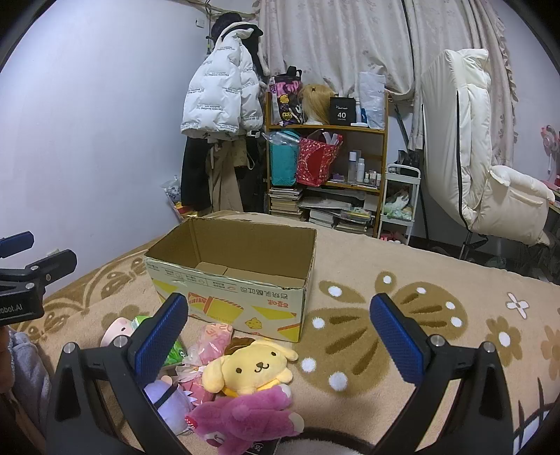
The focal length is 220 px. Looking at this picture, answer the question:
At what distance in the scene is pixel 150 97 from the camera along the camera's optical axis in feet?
3.235

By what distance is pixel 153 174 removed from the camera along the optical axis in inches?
46.28

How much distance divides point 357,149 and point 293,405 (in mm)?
1339

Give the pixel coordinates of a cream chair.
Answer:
[472,147]

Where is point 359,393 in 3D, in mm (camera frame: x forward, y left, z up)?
(197, -99, -199)

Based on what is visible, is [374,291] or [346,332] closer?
[346,332]

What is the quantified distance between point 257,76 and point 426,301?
1.316 metres

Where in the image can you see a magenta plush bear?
[244, 420]

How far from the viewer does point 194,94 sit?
34.11 inches

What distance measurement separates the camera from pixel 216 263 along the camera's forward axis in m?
0.432

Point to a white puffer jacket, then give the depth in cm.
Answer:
[220,102], 89.4 cm

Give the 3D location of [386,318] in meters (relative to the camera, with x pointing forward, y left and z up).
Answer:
(0.082, -0.048, -0.038)

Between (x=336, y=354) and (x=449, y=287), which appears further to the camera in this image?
(x=449, y=287)

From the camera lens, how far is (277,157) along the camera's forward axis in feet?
3.842

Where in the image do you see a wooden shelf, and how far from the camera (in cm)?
[327, 127], 104.0 cm

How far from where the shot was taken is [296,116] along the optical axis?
1133 mm

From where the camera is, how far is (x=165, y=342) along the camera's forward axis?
72mm

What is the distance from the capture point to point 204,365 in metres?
0.220

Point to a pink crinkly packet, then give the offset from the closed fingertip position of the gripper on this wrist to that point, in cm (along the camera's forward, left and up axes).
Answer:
[213, 339], offset (12.7, 8.9, -10.8)

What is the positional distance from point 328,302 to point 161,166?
4.345 feet

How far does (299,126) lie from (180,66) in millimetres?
996

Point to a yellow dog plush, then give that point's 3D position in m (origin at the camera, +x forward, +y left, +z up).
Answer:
(252, 367), at (0.202, 0.029, -0.148)

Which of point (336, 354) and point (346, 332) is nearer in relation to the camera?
point (336, 354)
